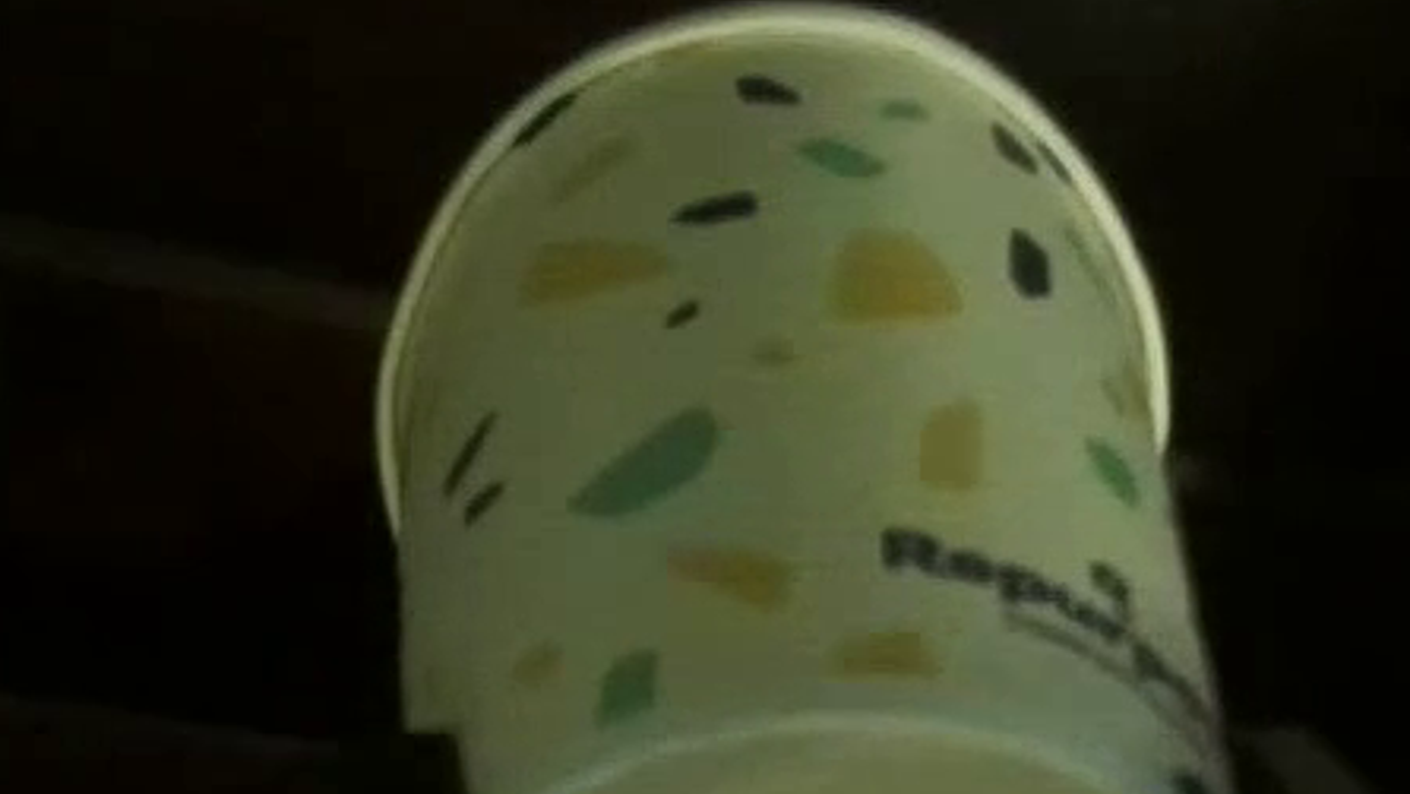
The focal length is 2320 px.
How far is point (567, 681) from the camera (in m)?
0.156
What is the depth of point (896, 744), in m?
0.145
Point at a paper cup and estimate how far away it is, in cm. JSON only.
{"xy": [801, 631], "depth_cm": 15.1}
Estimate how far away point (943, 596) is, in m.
0.154
